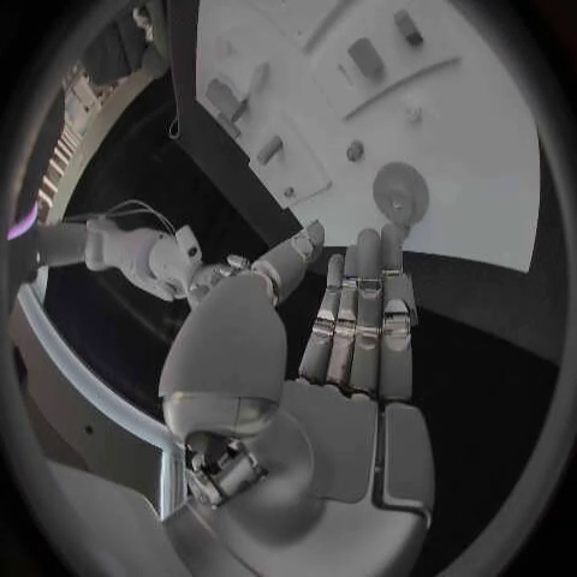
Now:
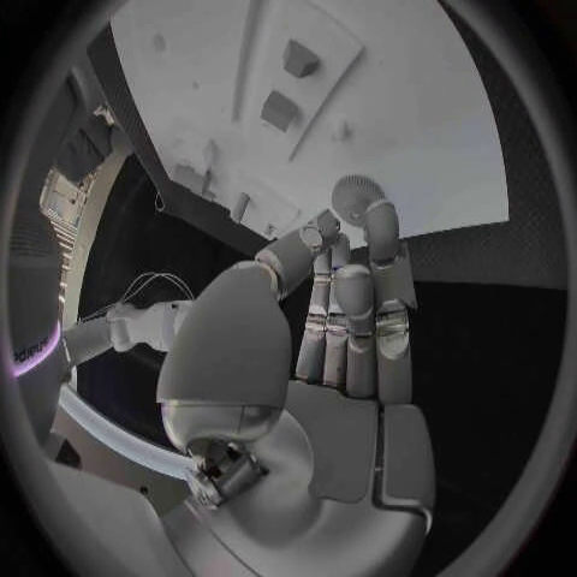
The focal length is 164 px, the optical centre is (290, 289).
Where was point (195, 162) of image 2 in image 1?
[237, 83]
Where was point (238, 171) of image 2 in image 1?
[281, 111]
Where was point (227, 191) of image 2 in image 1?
[258, 131]
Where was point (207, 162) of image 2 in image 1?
[250, 88]
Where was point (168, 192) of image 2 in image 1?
[187, 121]
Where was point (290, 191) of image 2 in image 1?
[330, 155]
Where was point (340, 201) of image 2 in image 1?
[384, 185]
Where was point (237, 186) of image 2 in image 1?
[272, 128]
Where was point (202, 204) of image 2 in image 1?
[221, 143]
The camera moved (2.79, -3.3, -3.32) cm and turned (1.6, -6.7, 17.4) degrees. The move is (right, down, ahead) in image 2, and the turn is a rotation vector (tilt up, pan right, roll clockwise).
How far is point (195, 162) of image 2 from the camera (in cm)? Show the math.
Match in image 1: (237, 83)
Lens distortion: too large to triangulate
Depth by eye: about 19.3 cm
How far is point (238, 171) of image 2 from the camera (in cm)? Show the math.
Match in image 1: (281, 111)
Lens distortion: too large to triangulate
Depth by eye: about 19.9 cm
